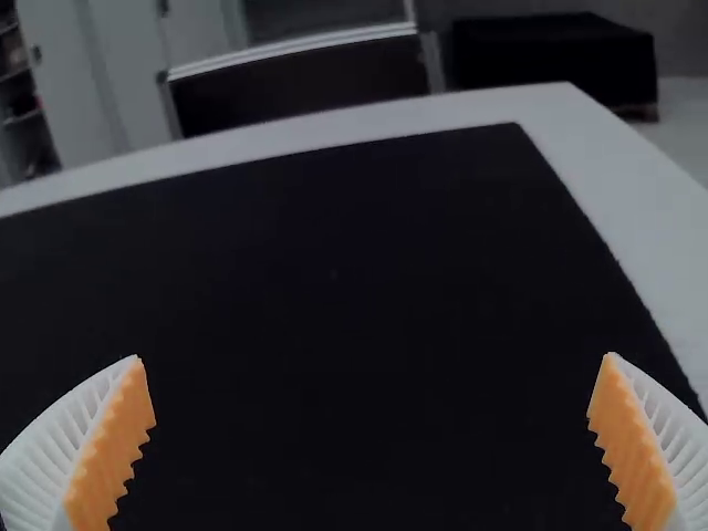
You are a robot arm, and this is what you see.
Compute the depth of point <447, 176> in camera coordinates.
~70.0 cm.
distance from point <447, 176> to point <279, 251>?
~22.5 cm.
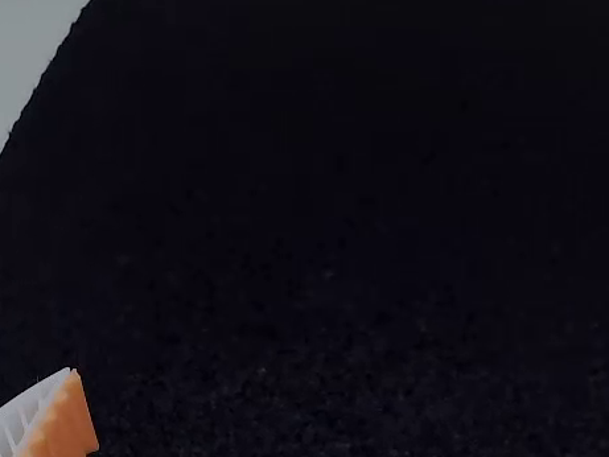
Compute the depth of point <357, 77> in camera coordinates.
~36.9 cm.
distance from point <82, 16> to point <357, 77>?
~21.5 cm.
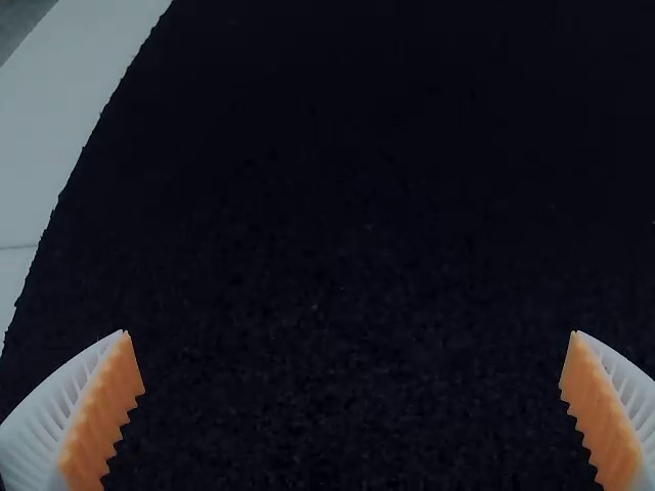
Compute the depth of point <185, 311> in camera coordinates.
~23.0 cm.
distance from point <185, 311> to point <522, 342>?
~14.0 cm.
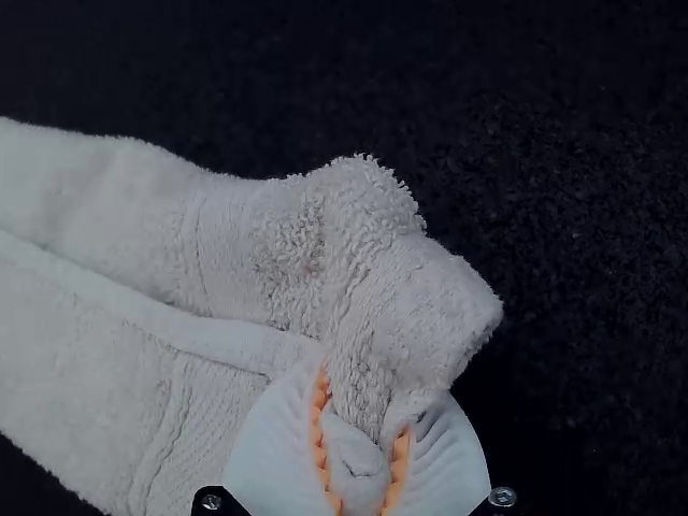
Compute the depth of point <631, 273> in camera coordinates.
~13.3 cm.
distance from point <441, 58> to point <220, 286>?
~9.2 cm.
